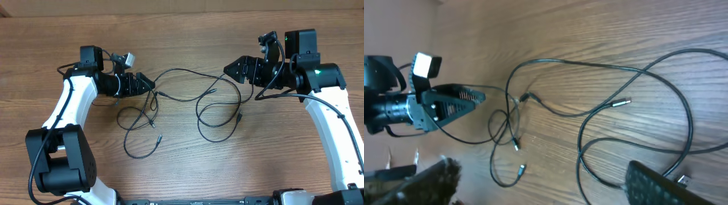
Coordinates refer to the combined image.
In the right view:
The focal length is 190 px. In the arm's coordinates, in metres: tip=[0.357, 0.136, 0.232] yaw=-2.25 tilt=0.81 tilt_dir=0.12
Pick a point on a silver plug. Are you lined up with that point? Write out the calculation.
Silver plug: at (521, 167)
Where the gripper would land if it went straight down: (638, 137)
Offset right in the picture ≈ -0.256 m
Offset up in the picture ≈ -0.086 m
Picture right, in the arm's axes = (cos(yaw), sin(yaw)) = (cos(-2.25), sin(-2.25)) = (-0.628, -0.778)
Picture up, in the arm's axes = (-sin(yaw), cos(yaw)) = (0.778, -0.628)
Move = offset right * picture right + offset up * picture up = -0.256 * (-0.628, -0.778) + (-0.086) * (0.778, -0.628) = (0.094, 0.253) m
Target = tip + move = (0.357, 0.136) + (0.094, 0.253) = (0.451, 0.389) m
Length of the move = sqrt(0.094^2 + 0.253^2) = 0.270 m
Lined up (within 0.02 m)? 0.270 >= 0.02, so no
